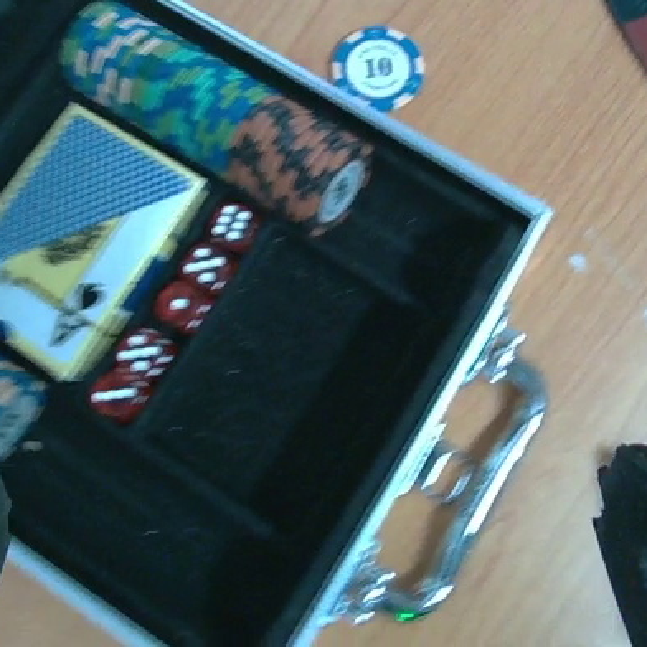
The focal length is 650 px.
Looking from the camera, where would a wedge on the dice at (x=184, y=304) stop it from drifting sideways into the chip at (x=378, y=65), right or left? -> right
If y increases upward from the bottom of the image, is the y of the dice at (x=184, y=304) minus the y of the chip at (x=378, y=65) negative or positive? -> negative
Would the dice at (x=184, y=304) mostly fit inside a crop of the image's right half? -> no
